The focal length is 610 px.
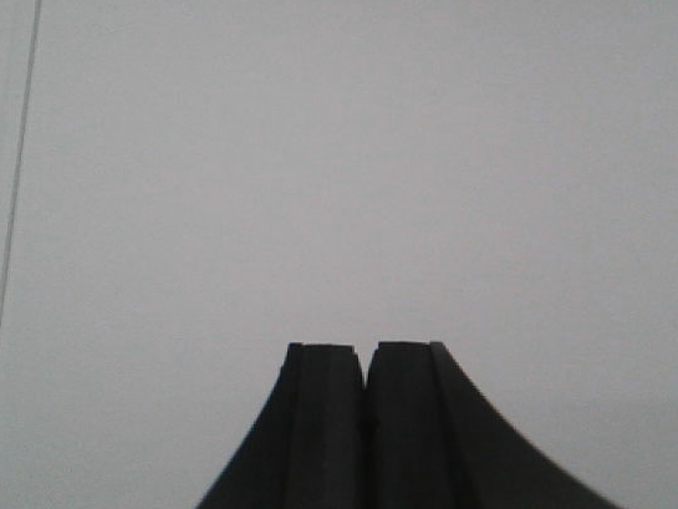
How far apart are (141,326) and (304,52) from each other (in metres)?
0.547

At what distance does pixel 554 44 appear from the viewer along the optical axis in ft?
3.645

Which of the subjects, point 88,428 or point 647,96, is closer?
point 88,428

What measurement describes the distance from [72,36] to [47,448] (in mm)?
682

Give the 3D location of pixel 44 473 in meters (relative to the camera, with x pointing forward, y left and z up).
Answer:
(0.986, 0.452, -0.336)

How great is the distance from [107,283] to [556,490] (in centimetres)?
103.8

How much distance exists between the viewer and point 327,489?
7.6 centimetres

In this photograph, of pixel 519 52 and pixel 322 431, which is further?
pixel 519 52

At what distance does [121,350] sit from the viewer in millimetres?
1016

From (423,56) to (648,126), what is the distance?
17.01 inches

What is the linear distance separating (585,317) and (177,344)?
69.0 cm

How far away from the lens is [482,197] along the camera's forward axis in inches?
42.25

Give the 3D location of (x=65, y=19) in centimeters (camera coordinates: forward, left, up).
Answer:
(107.1, 47.4, 40.9)

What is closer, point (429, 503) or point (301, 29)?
point (429, 503)

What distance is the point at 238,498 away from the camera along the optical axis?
74mm

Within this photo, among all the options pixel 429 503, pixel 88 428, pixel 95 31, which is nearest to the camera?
pixel 429 503

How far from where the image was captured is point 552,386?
3.409ft

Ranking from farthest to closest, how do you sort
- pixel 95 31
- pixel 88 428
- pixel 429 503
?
pixel 95 31 → pixel 88 428 → pixel 429 503

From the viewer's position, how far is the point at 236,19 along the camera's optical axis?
42.91 inches

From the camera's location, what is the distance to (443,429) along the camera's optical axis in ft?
0.284

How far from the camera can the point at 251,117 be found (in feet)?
3.514

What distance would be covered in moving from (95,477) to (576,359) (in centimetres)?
80.0

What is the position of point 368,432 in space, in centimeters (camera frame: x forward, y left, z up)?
(8.7, -0.4, -2.5)
